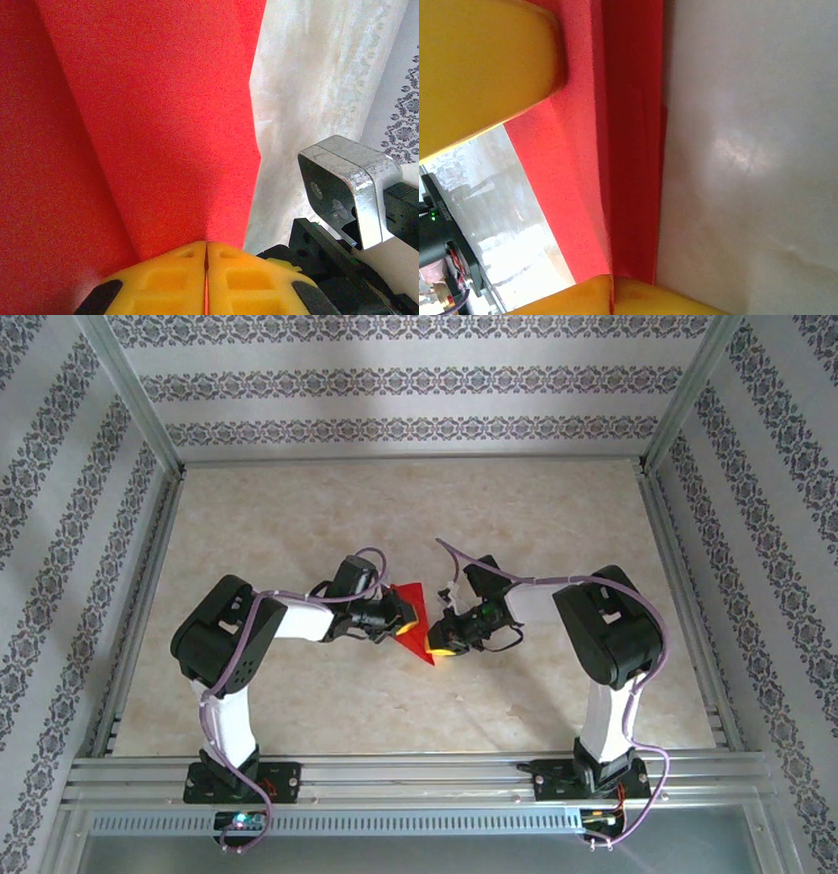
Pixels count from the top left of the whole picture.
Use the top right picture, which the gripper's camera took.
What's the z-distance of the folded red paper at <626, 131> from the camera?
A: 2.6 inches
B: 9.5 inches
C: 5.0 inches
A
Give the 3D distance separating the surface at <517, 125> and the folded red paper at <626, 131>.
A: 0.9 inches
B: 1.5 inches
C: 0.6 inches
D: 2.4 inches
D
I need to know which of the surface at <517, 125> and the surface at <645, 215> is farther from the camera.
A: the surface at <517, 125>
B: the surface at <645, 215>
A
